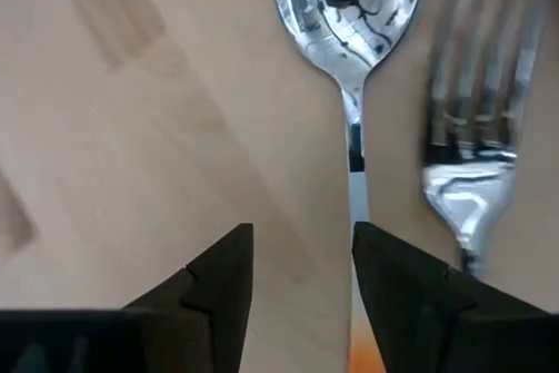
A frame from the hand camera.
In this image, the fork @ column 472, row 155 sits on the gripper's right.
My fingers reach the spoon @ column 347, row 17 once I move 1.2 cm right, 6.2 cm up and 2.0 cm forward.
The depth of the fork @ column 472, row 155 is 10.2 cm.
